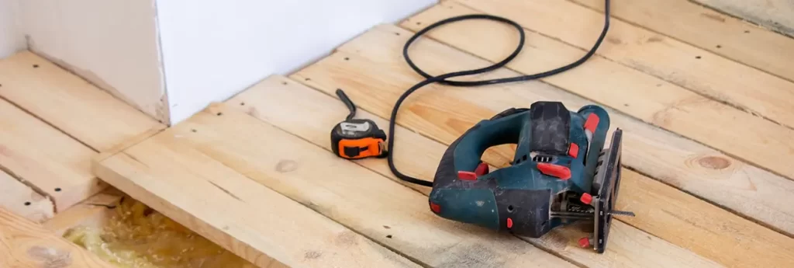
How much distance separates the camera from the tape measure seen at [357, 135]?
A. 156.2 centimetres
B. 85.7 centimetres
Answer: A
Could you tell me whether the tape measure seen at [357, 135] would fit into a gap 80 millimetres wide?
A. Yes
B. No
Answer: A
